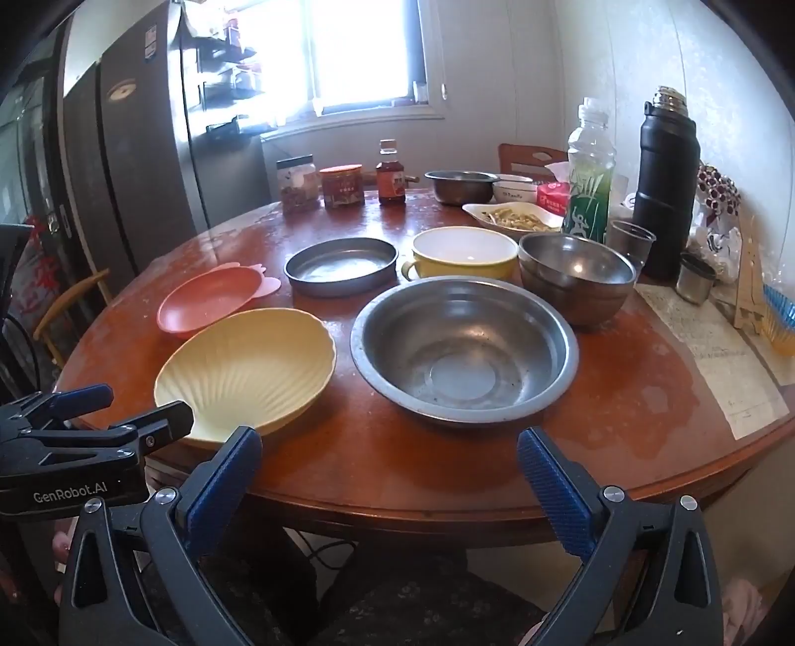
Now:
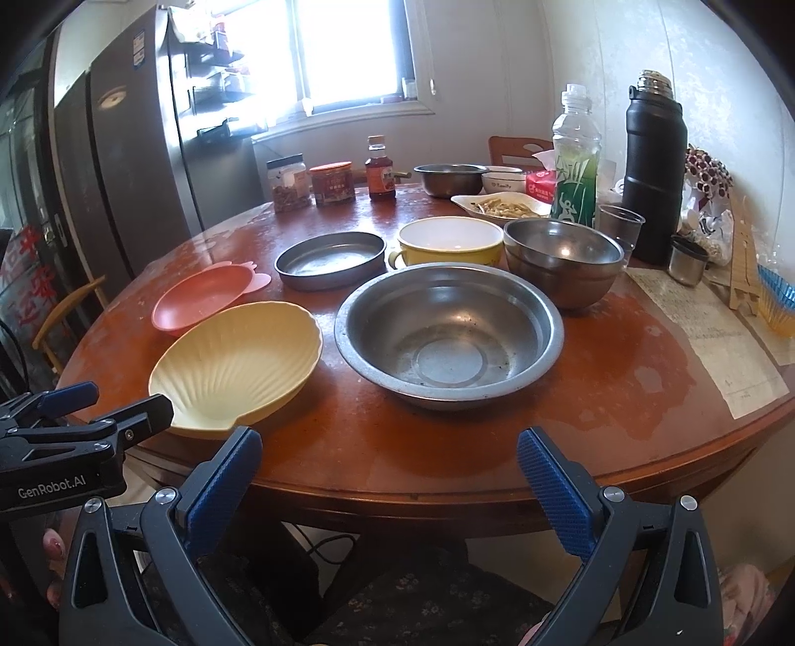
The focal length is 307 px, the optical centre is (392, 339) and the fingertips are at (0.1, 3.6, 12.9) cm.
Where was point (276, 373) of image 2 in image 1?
[287, 383]
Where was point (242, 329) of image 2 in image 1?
[252, 335]
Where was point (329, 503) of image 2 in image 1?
[341, 518]
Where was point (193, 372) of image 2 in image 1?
[200, 378]
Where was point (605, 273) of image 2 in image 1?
[618, 292]
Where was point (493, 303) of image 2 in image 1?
[507, 320]
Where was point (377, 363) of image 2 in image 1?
[391, 378]
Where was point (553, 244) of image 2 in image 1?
[567, 260]
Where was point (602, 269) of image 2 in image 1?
[616, 288]
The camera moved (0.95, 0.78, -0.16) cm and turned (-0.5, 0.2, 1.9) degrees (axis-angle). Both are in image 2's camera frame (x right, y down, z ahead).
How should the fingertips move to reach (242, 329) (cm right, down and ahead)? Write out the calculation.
In image 1: (252, 335)
Lens distortion: small
Corrected for the turn = (252, 335) rotated by (0.5, -0.2, -1.9) degrees = (251, 337)
Parallax in x = 251 - 242 = 9 px, too small to triangulate
Estimated depth ≈ 25.2 cm
Right of the camera ≈ -13.4 cm
Down from the camera ≈ -0.9 cm
From the fingertips = (right, down, depth) - fingertips = (-13.4, -0.9, 25.2) - (0.1, 3.6, 12.9) = (-13.5, -4.5, 12.3) cm
Would the fingertips close on that exact spot? no
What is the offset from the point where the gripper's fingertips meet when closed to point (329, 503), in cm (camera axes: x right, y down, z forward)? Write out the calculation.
In image 1: (341, 518)
Lens distortion: too large to triangulate
Estimated depth ≈ 15.0 cm
Right of the camera ≈ -3.5 cm
Down from the camera ≈ 9.1 cm
From the fingertips = (right, down, depth) - fingertips = (-3.5, 9.1, 15.0) - (0.1, 3.6, 12.9) = (-3.6, 5.5, 2.1) cm
Would the fingertips close on that exact spot? no
